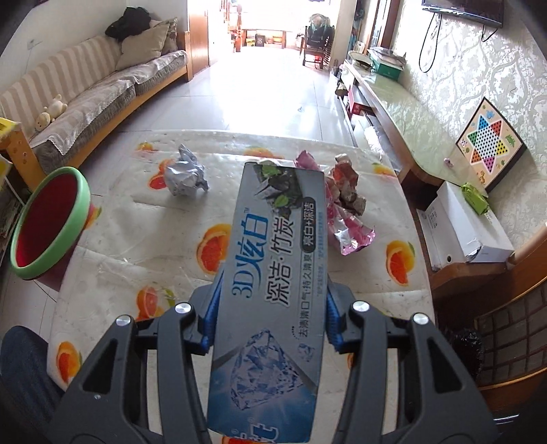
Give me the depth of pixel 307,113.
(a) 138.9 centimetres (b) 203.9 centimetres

a

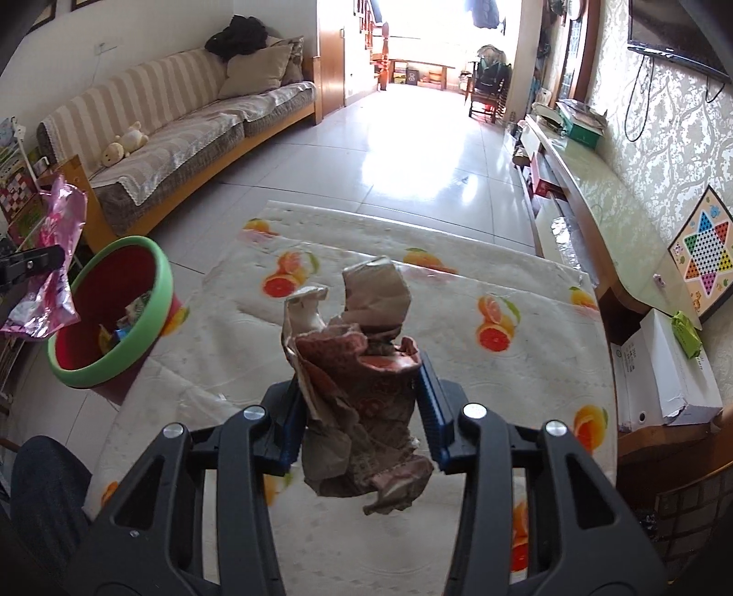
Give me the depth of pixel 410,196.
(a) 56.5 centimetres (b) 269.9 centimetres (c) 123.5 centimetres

c

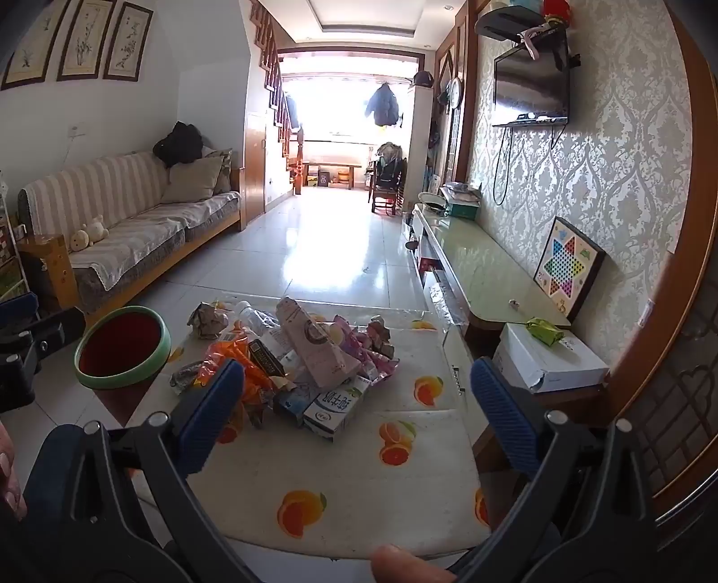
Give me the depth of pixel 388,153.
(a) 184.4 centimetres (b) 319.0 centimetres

b

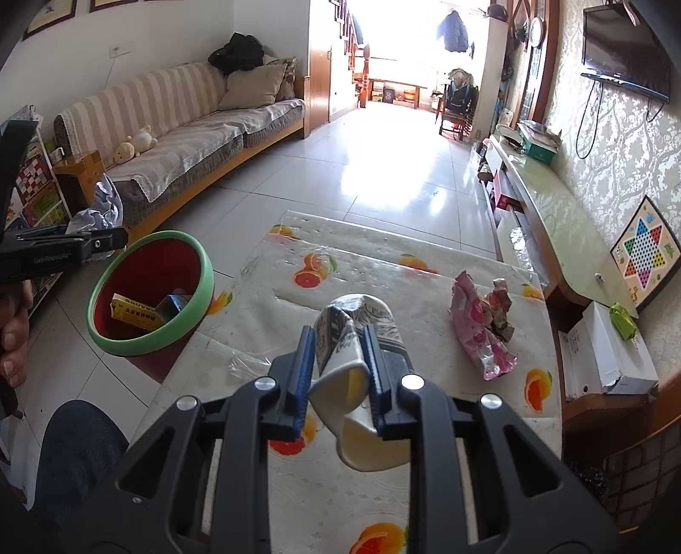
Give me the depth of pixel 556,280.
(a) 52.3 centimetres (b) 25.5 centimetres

a

